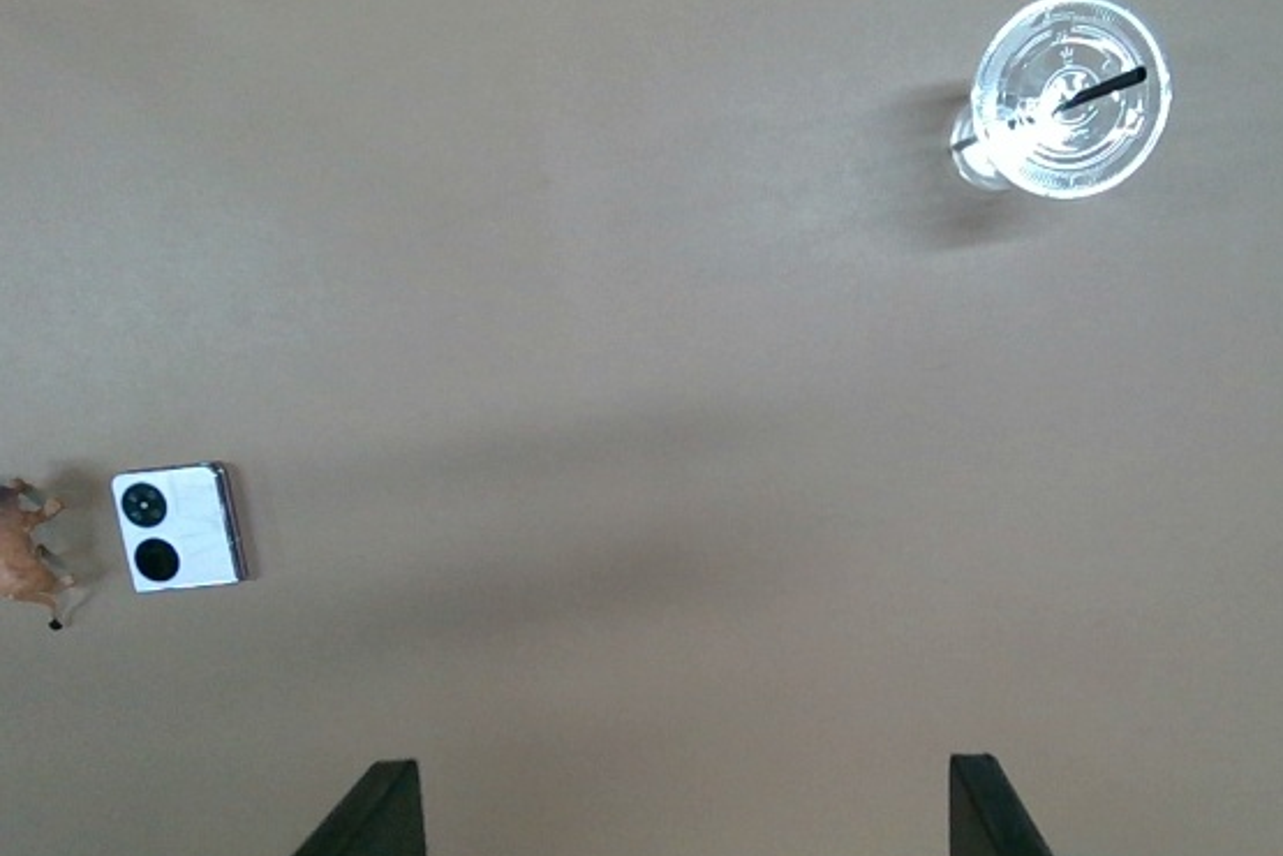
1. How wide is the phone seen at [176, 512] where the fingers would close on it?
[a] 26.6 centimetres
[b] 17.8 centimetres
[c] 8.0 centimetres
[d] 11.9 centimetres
[c] 8.0 centimetres
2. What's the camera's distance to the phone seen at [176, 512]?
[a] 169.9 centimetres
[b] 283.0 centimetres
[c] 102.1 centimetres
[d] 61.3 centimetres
[d] 61.3 centimetres
